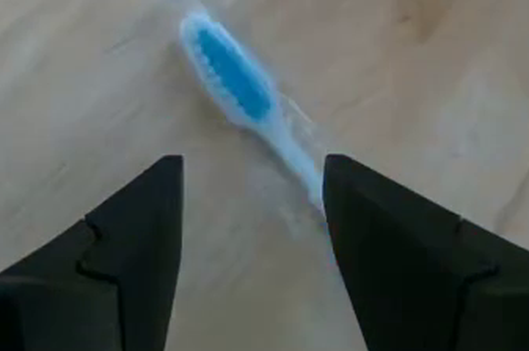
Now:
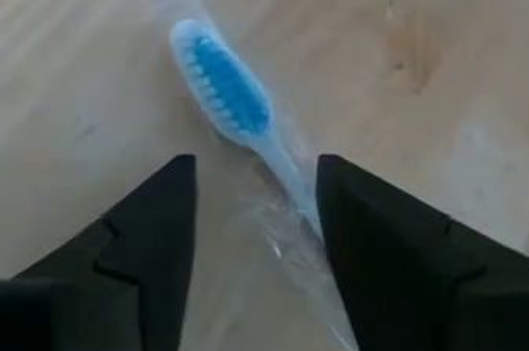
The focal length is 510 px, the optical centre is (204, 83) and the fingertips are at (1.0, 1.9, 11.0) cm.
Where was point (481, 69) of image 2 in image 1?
[486, 27]
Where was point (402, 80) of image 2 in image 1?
[408, 31]
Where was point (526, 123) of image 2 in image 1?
[527, 80]
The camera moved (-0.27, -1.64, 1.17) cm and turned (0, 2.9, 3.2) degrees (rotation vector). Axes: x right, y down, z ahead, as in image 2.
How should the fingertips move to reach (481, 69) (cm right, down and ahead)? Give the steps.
In image 1: (486, 27)
Lens distortion: small
With the camera's turn undone = (486, 27) rotated by (0, -2.9, -3.2) degrees = (450, 14)
Shift in y = 14 - 69 = -55 px
Pixels from centre = 14 - 83 = -69 px
Depth = (focal length * move down - pixels from centre * move ahead) / shift = (510 * (-1.64) - (-69) * 1.17) / (-55) = (-836.4 - (-80.73)) / (-55) = -755.67 / (-55) = 13.7 cm
Right of the camera = (x - centre x) * depth / focal length = (481 - 204) * 13.7 / 510 = 7.4 cm
Down from the camera = (y - centre y) * depth / focal length = (69 - 83) * 13.7 / 510 = -0.4 cm
From the fingertips = (right, down, depth) - fingertips = (7.4, -0.4, 13.7) - (1.0, 1.9, 11.0) = (6.4, -2.3, 2.7) cm
Would the fingertips close on that exact spot? no
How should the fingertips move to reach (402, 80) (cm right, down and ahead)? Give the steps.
In image 1: (408, 31)
Lens distortion: small
With the camera's turn undone = (408, 31) rotated by (0, -2.9, -3.2) degrees = (376, 22)
Shift in y = 22 - 80 = -58 px
Pixels from centre = 22 - 83 = -61 px
Depth = (focal length * move down - pixels from centre * move ahead) / shift = (510 * (-1.64) - (-61) * 1.17) / (-58) = (-836.4 - (-71.37)) / (-58) = -765.03 / (-58) = 13.2 cm
Right of the camera = (x - centre x) * depth / focal length = (402 - 204) * 13.2 / 510 = 5.1 cm
Down from the camera = (y - centre y) * depth / focal length = (80 - 83) * 13.2 / 510 = -0.1 cm
From the fingertips = (right, down, depth) - fingertips = (5.1, -0.1, 13.2) - (1.0, 1.9, 11.0) = (4.1, -2.0, 2.2) cm
Would the fingertips close on that exact spot? no
